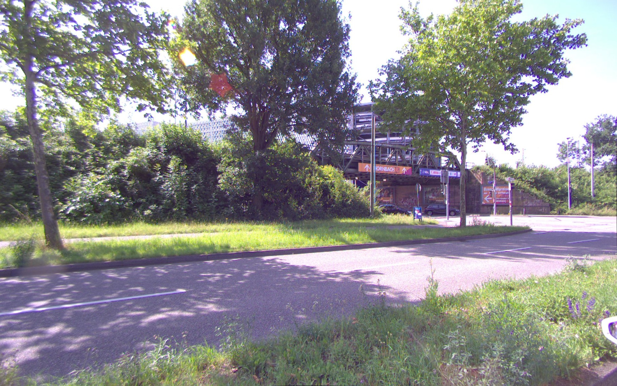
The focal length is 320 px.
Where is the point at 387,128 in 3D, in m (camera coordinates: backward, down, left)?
(-19.90, -4.03, -4.81)

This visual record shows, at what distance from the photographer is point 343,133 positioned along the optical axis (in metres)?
21.7

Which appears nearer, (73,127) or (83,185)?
(83,185)

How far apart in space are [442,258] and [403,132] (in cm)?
1359

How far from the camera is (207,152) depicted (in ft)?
83.9

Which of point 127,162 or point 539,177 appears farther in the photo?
point 539,177

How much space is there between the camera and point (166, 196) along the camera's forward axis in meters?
20.0

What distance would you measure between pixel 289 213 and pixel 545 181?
142ft

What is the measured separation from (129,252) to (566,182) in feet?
184

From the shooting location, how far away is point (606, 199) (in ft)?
147

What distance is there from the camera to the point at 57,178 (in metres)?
18.7

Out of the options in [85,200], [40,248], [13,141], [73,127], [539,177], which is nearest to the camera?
[40,248]

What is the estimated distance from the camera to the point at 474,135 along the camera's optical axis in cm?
2061

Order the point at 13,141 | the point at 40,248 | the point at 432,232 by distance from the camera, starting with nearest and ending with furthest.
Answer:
the point at 40,248 < the point at 432,232 < the point at 13,141

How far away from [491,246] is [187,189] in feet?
59.5

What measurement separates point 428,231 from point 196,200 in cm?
1442

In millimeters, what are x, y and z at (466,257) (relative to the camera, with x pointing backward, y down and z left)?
(-8791, 1659, -4330)

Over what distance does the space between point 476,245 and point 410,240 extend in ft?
7.86

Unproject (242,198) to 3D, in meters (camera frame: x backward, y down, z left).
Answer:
(-23.09, 0.24, 4.99)

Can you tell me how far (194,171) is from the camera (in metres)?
23.1

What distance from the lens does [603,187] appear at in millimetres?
52772

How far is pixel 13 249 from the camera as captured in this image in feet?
22.9

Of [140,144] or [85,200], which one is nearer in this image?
[85,200]
